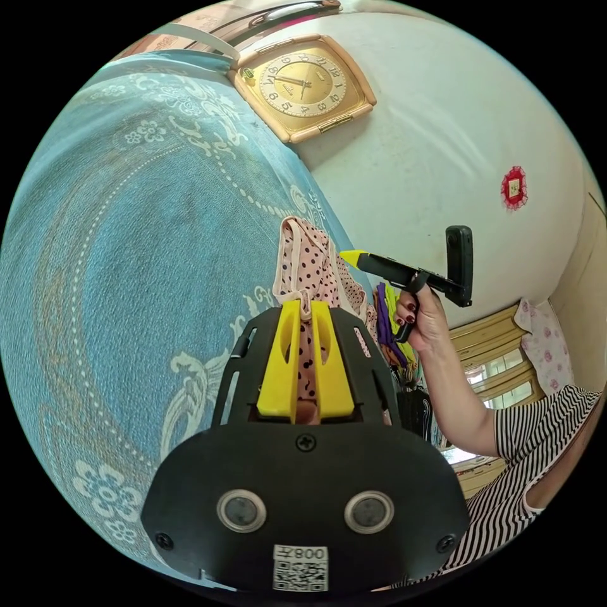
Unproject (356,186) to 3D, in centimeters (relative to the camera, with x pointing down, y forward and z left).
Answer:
(-52.4, 64.5, -22.0)

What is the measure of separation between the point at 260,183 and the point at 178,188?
0.170 m

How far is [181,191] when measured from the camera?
11.6 cm

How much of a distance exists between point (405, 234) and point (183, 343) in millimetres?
1033

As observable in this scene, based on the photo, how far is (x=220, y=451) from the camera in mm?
42

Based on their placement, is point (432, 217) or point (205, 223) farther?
point (432, 217)

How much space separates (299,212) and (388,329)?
708 millimetres

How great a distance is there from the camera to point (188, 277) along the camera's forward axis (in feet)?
0.371

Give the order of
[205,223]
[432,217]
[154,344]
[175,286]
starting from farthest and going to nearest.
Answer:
1. [432,217]
2. [205,223]
3. [175,286]
4. [154,344]

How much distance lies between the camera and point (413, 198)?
2.116ft

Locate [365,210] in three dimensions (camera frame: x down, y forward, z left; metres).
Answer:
(-0.457, 0.730, -0.279)

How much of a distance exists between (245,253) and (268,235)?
6.3 centimetres

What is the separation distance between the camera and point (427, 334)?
9.09 inches

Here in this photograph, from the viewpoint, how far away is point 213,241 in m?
0.143

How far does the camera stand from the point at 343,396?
66 millimetres

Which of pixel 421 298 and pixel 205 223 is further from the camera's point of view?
pixel 421 298

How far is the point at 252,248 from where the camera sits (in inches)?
7.54

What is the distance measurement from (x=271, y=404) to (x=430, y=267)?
4.217 feet

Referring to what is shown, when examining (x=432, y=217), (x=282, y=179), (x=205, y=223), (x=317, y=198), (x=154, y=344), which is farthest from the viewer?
(x=432, y=217)

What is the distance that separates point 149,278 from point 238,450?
0.109m

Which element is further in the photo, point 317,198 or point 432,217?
point 432,217

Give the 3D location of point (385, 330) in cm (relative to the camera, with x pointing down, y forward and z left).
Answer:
(11.1, 82.7, -39.8)

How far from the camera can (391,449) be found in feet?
0.140
